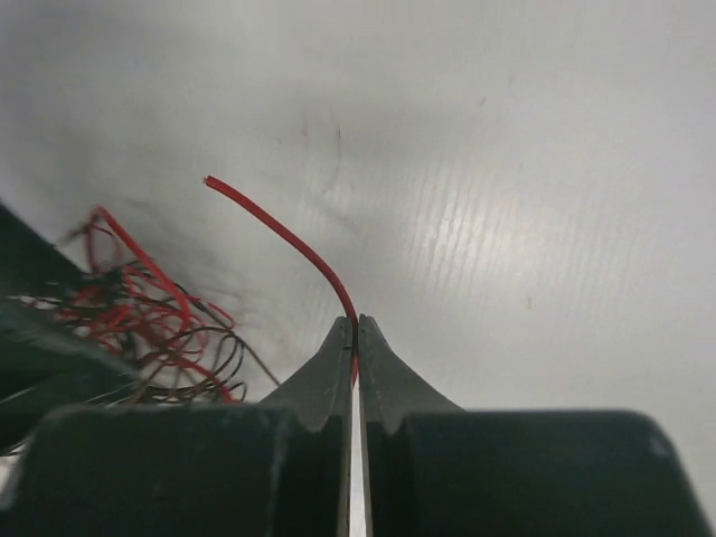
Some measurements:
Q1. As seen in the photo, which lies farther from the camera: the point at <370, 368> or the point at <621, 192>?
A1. the point at <621, 192>

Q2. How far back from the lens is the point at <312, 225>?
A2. 22.6 centimetres

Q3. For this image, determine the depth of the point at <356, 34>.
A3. 21.2 centimetres

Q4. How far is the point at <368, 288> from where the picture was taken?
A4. 23.1 centimetres

